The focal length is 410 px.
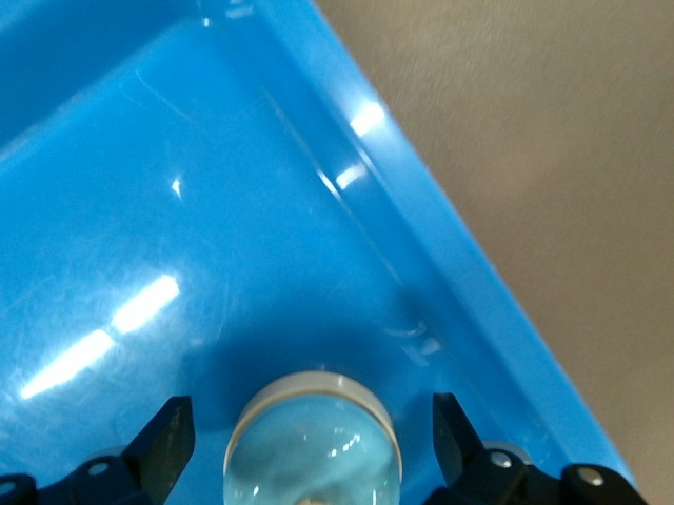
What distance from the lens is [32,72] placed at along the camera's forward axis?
0.424ft

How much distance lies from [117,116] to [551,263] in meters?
0.172

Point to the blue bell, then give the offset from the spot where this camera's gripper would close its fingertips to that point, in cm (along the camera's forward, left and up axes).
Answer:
[313,446], offset (-2.7, -0.2, -0.5)

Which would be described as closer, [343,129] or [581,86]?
[343,129]

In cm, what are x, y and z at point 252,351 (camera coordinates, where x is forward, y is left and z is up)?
(15.6, 3.3, -3.7)

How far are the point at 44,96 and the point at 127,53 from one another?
0.103 feet

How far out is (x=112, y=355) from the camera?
6.10 inches

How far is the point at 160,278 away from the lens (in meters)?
0.153

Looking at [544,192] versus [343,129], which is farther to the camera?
[544,192]

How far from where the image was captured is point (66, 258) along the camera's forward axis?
15.1cm

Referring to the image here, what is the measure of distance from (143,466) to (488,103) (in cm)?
16.4

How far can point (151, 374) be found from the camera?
15.6 centimetres

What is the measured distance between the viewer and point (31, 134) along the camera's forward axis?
0.146 metres

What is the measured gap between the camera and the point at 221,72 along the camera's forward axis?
5.76 inches

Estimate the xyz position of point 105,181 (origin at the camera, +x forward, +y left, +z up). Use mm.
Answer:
(149, 86, 27)

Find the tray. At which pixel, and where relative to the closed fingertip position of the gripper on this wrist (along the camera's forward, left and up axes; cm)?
(262, 209), offset (-1.3, 1.7, 7.6)

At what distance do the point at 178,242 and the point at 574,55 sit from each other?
16.3 centimetres

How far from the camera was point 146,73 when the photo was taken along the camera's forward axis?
0.146 metres
